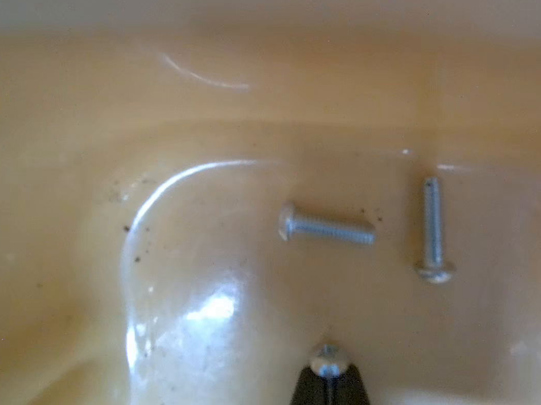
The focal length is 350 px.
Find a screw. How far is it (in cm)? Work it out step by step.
Position in the image: (293, 223)
Endpoints: (278, 221), (370, 225)
Size in the image = √((370 − 278)² + (225 − 221)²) = 92 px
Physical size ≈ 2.3 cm
Depth = focal length × physical size ÷ size in the image = 350 × 2.3 ÷ 92 = 8.7 cm
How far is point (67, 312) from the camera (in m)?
0.095
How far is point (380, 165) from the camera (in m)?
0.087
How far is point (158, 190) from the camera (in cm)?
9.0
